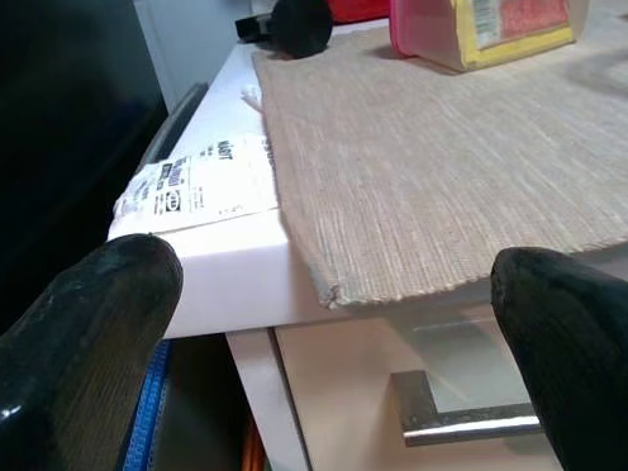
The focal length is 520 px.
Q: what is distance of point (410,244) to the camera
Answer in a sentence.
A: The range from the camera to point (410,244) is 15.4 cm.
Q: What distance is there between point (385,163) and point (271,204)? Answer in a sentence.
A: The 3D distance between point (385,163) and point (271,204) comes to 4.8 cm.
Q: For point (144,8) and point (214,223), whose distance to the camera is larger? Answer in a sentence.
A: Looking at point (144,8) and point (214,223), the one further back is point (144,8).
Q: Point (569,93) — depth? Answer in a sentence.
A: The camera is separated from point (569,93) by 23.2 cm.
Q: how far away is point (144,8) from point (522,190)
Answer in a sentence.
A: Point (522,190) and point (144,8) are 62.4 cm apart.
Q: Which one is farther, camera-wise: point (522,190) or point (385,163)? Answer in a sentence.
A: Of point (522,190) and point (385,163), the one with the larger depth is point (385,163).
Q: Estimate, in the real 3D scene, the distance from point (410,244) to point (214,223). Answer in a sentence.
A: Taking depth into account, point (410,244) and point (214,223) are 7.0 cm apart.
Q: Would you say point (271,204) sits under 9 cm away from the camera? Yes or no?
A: No
